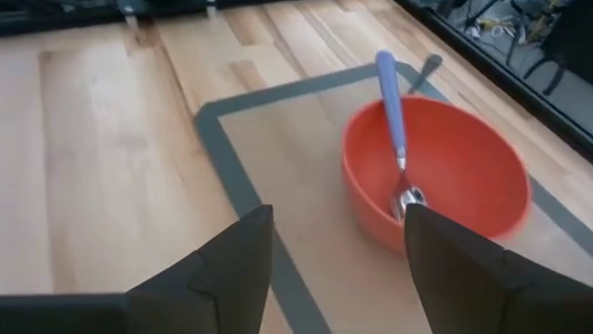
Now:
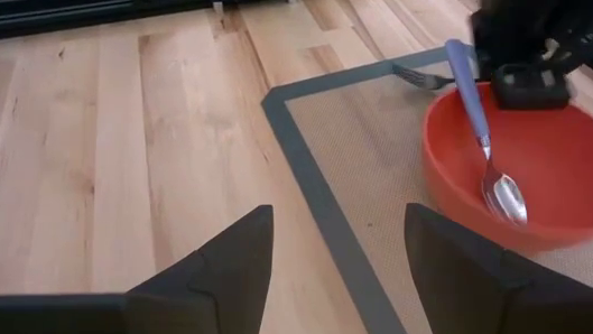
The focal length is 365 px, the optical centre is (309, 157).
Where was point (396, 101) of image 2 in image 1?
[318, 120]
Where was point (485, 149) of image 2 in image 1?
[401, 160]
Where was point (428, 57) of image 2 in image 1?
[349, 76]
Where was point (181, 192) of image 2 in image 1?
[87, 223]
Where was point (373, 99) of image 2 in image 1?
[295, 114]
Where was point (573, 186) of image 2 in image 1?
[478, 191]
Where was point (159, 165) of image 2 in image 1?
[62, 194]
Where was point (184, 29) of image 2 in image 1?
[93, 45]
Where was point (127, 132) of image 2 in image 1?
[23, 160]
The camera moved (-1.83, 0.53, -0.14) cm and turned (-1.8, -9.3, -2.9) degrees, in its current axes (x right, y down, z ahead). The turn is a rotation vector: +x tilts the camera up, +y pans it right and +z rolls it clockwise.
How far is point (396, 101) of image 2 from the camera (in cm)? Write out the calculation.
Same point in image 1: (318, 120)
Lens distortion: small
Without the rotation = (318, 120) rotated by (1.8, 9.3, 2.9) degrees = (380, 110)
Shift in x = 380 − 396 = -16 px
Pixels from centre = 380 − 309 = 71 px
Depth = (focal length × move right − pixels from centre × move ahead) ÷ shift = (365 × (-1.83) − 71 × (-0.14)) ÷ (-16) = (-667.95 − (-9.94)) ÷ (-16) = -658.01 ÷ (-16) = 41.1 cm
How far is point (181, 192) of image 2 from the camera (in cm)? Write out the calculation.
Same point in image 1: (87, 223)
Lens distortion: small
Without the rotation = (87, 223) rotated by (1.8, 9.3, 2.9) degrees = (160, 198)
Shift in x = 160 − 181 = -21 px
Pixels from centre = 160 − 309 = -149 px
Depth = (focal length × move right − pixels from centre × move ahead) ÷ shift = (365 × (-1.83) − (-149) × (-0.14)) ÷ (-21) = (-667.95 − 20.86) ÷ (-21) = -688.81 ÷ (-21) = 32.8 cm
